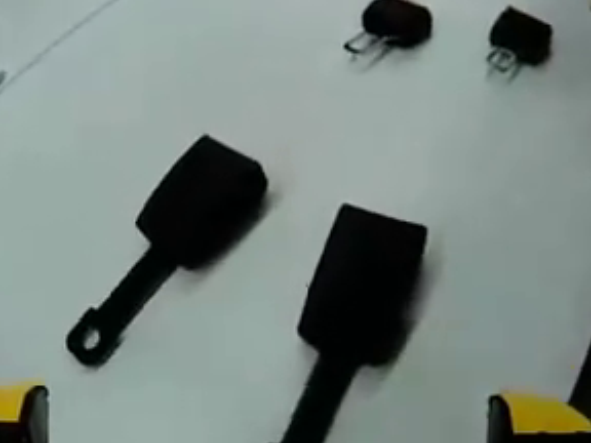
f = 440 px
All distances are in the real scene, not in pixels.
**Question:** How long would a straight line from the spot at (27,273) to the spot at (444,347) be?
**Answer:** About 27.4 centimetres.

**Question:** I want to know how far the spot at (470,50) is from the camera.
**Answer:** Approximately 32.7 centimetres.

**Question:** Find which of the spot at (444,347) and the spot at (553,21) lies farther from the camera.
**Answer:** The spot at (553,21), it's more distant.

